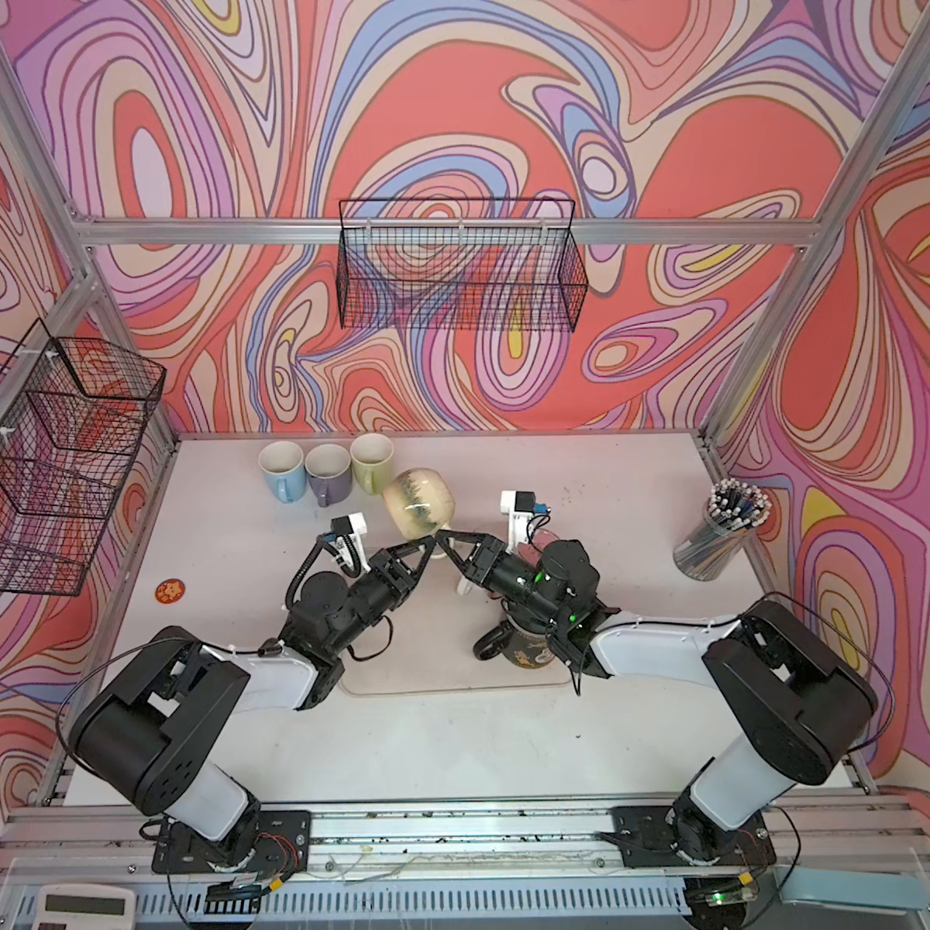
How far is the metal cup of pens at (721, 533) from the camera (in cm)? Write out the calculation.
Opposite edges: (692, 580), (750, 486)
Physical size ~ 19.3 cm
Size in the image = sqrt((750 - 692)**2 + (580 - 486)**2) = 110 px
Focal length ~ 570 px
Depth = focal length * physical size / size in the image = 570 * 19.3 / 110 = 100.0 cm
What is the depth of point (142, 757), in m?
0.443
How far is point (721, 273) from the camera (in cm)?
99.8
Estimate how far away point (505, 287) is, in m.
1.024
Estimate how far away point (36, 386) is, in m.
0.790
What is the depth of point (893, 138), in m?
0.794
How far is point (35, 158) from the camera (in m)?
0.805
